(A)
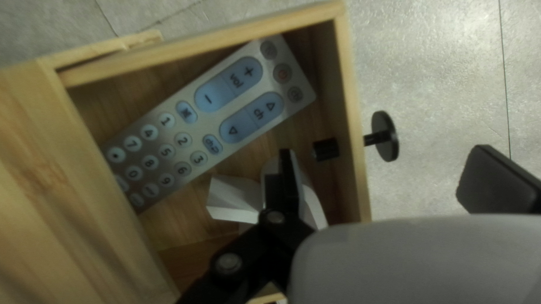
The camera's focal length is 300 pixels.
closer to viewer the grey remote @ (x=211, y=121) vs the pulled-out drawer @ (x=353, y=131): The pulled-out drawer
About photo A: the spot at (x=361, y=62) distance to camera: 27.3 cm
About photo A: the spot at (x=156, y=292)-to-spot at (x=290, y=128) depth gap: 3.6 cm
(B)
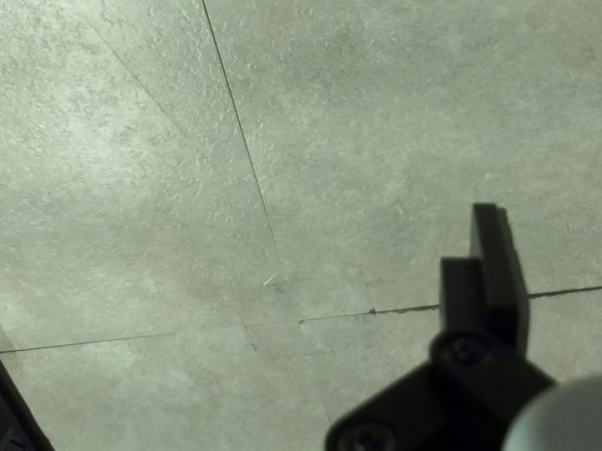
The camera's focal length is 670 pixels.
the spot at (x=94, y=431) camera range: 42.8 cm
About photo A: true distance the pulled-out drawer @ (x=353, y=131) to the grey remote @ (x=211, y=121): 8.2 cm
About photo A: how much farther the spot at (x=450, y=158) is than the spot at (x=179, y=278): 10.9 cm
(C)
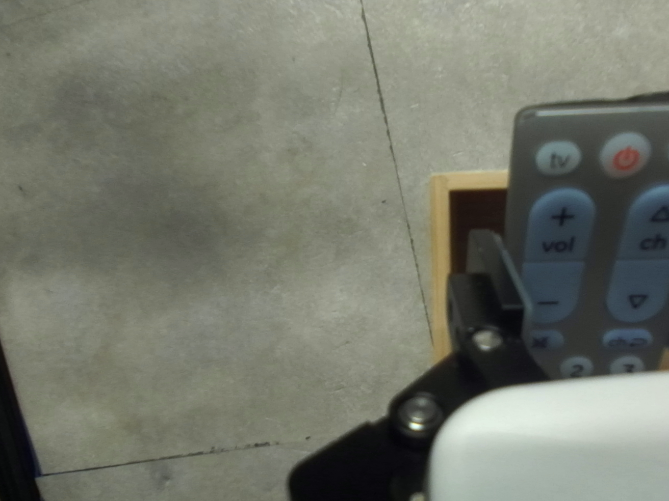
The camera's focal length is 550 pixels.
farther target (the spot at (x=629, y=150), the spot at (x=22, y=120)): The spot at (x=22, y=120)
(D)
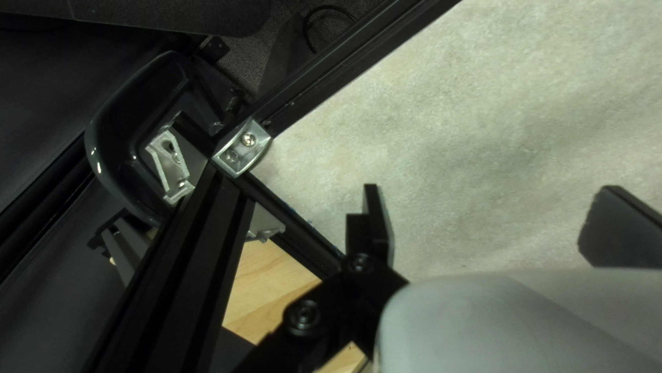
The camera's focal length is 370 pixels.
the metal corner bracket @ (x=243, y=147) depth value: 22.7 cm
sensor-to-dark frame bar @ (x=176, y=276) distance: 16.2 cm
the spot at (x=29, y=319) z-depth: 42.6 cm
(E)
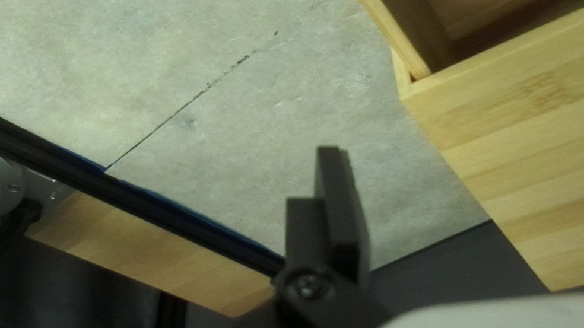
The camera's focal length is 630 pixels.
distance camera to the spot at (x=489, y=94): 23.4 cm
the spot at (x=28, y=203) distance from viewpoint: 56.7 cm
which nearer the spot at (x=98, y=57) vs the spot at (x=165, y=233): The spot at (x=98, y=57)
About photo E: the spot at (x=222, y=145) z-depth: 51.6 cm
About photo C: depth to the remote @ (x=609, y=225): 12.5 cm
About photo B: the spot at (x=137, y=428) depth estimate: 42.3 cm
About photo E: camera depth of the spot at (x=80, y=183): 52.9 cm
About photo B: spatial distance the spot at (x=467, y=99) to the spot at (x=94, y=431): 29.9 cm
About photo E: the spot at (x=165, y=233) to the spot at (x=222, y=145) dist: 15.7 cm
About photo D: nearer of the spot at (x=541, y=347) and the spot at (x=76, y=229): The spot at (x=541, y=347)
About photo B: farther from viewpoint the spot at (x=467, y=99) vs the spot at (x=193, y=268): The spot at (x=193, y=268)
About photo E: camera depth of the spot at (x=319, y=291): 10.4 cm
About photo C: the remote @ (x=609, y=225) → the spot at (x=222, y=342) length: 29.5 cm
